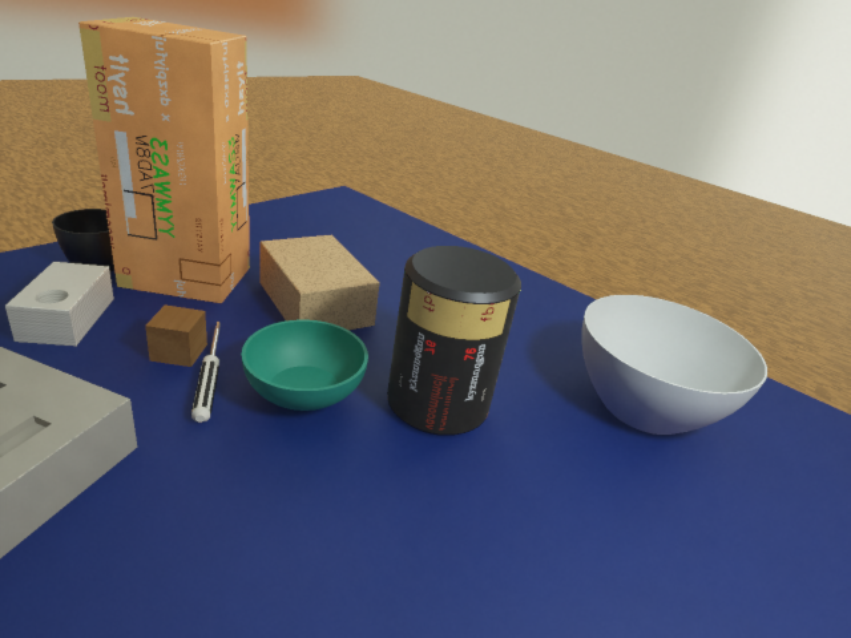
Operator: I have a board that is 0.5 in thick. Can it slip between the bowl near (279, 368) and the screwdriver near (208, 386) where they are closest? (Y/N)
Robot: Y
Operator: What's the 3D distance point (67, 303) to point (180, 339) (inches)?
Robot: 3.4 in
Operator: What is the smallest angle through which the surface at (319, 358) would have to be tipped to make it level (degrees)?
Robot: 44 degrees
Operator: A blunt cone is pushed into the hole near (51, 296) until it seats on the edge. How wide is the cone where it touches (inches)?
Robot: 0.8 in
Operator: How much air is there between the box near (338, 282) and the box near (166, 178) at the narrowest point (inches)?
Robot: 0.7 in
